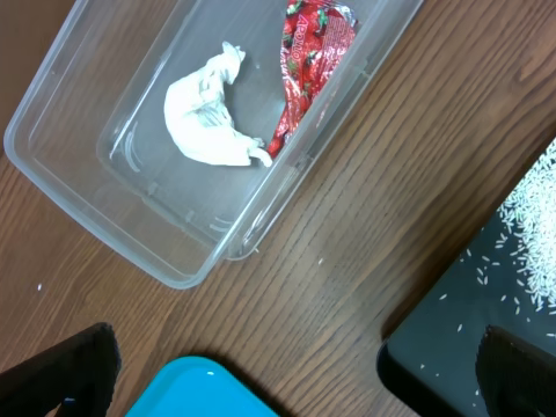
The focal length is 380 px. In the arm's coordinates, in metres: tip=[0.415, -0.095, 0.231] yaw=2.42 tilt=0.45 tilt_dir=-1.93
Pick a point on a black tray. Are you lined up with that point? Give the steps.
Black tray: pixel (436, 388)
Where the gripper would land: (342, 245)
Offset right in the image ≈ 0.080 m
Offset up in the image ≈ -0.120 m
Image right, in the arm's axes = (cos(yaw), sin(yaw)) = (cos(2.42), sin(2.42)) = (-0.751, 0.661)
Image up, in the arm's axes = (-sin(yaw), cos(yaw)) = (-0.661, -0.751)
Move = offset right * image right + offset up * image up = 0.080 * (-0.751, 0.661) + (-0.120) * (-0.661, -0.751) = (0.019, 0.143) m
Target = tip + move = (0.415, -0.095) + (0.019, 0.143) = (0.434, 0.048) m
Length of the move = sqrt(0.019^2 + 0.143^2) = 0.144 m
Lined up (within 0.02 m)? 0.144 >= 0.02, so no
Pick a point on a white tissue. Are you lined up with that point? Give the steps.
White tissue: pixel (212, 144)
Where the gripper would land: (342, 245)
Offset right in the image ≈ -0.105 m
Offset up in the image ≈ 0.085 m
Image right, in the arm's axes = (cos(yaw), sin(yaw)) = (cos(2.42), sin(2.42)) = (-0.751, 0.661)
Image up, in the arm's axes = (-sin(yaw), cos(yaw)) = (-0.661, -0.751)
Move = offset right * image right + offset up * image up = -0.105 * (-0.751, 0.661) + 0.085 * (-0.661, -0.751) = (0.023, -0.133) m
Target = tip + move = (0.415, -0.095) + (0.023, -0.133) = (0.438, -0.228) m
Length of the move = sqrt(0.023^2 + (-0.133)^2) = 0.135 m
Lined up (within 0.02 m)? 0.135 >= 0.02, so no
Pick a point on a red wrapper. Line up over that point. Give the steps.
Red wrapper: pixel (320, 21)
Where the gripper would land: (342, 245)
Offset right in the image ≈ -0.016 m
Offset up in the image ≈ 0.177 m
Image right, in the arm's axes = (cos(yaw), sin(yaw)) = (cos(2.42), sin(2.42)) = (-0.751, 0.661)
Image up, in the arm's axes = (-sin(yaw), cos(yaw)) = (-0.661, -0.751)
Move = offset right * image right + offset up * image up = -0.016 * (-0.751, 0.661) + 0.177 * (-0.661, -0.751) = (-0.105, -0.144) m
Target = tip + move = (0.415, -0.095) + (-0.105, -0.144) = (0.310, -0.239) m
Length of the move = sqrt((-0.105)^2 + (-0.144)^2) = 0.178 m
Lined up already (within 0.02 m)? 0.178 >= 0.02, so no
